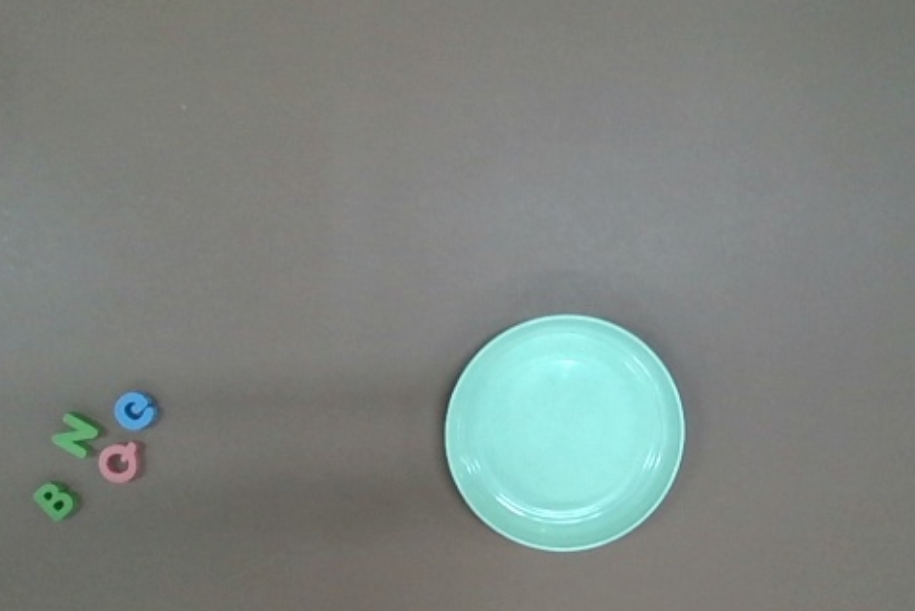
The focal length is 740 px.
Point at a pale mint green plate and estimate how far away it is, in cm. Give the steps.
Position in the image: (565, 408)
Opposite edges: (446, 432), (684, 432)
Size in pixels = 684 - 446 = 238 px
Real size ≈ 19.9 cm
Distance from the camera = focal length * real size / size in pixels = 740 * 19.9 / 238 = 61.9 cm
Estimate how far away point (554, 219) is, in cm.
61.8
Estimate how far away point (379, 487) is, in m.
0.641
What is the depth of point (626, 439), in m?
0.636
